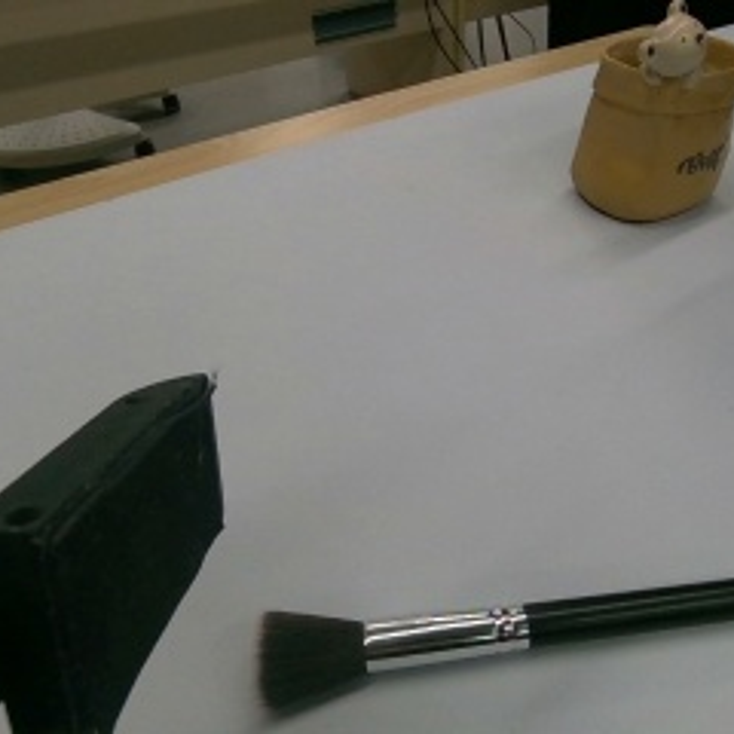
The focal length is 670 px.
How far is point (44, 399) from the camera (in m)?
0.27
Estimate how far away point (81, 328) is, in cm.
30.3
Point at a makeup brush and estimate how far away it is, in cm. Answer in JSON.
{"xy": [322, 652], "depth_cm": 17.9}
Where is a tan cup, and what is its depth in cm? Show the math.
Pixel: (656, 129)
Endpoints: (590, 107), (726, 144)
Apparent size = √((726 - 590)² + (144 - 107)²) = 141 px
Physical size ≈ 7.3 cm
Distance from the camera = focal length × physical size / apparent size = 670 × 7.3 / 141 = 34.7 cm
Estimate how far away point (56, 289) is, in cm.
32.6
